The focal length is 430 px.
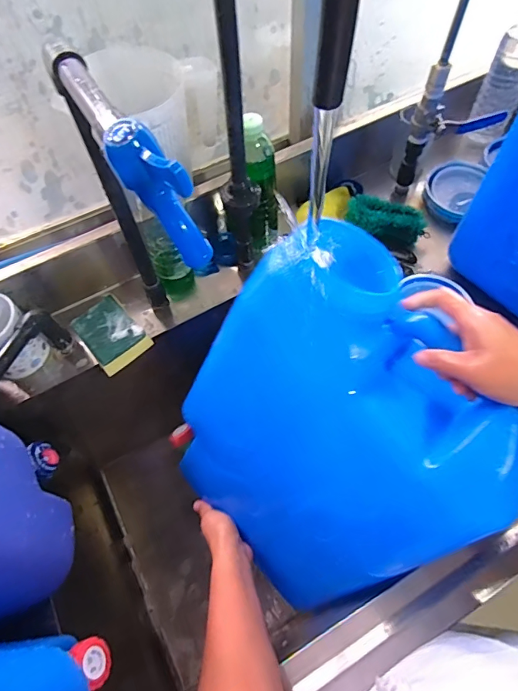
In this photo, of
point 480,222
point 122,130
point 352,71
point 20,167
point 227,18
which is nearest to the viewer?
point 122,130

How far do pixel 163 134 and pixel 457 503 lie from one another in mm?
515

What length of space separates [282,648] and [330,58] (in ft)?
1.901

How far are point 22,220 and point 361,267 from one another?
54.0 cm

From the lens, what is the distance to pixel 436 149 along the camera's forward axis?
0.855 metres

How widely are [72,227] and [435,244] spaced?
0.598 meters

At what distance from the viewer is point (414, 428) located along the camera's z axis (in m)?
0.389

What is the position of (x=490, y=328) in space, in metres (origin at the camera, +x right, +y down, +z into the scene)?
(0.190, -0.014, 0.352)

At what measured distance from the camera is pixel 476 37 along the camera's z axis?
3.656 feet

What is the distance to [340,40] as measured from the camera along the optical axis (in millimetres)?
233

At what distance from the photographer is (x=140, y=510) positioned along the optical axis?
2.747 feet

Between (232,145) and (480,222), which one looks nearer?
(232,145)

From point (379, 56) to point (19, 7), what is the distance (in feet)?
1.743

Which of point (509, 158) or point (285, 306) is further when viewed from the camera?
point (509, 158)

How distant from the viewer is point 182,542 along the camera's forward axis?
0.817 metres

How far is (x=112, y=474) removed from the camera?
860 millimetres

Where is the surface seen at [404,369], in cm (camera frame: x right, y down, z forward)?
(14.4, 2.4, 42.3)

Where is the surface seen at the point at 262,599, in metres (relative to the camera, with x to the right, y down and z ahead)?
(0.007, 0.452, 0.763)

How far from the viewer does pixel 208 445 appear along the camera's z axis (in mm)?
547

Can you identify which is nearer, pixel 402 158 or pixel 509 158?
pixel 509 158

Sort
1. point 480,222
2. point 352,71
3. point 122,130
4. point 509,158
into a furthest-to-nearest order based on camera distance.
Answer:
point 352,71 → point 480,222 → point 509,158 → point 122,130

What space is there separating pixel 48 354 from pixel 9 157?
0.277 metres

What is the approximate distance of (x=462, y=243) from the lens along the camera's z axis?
596 millimetres
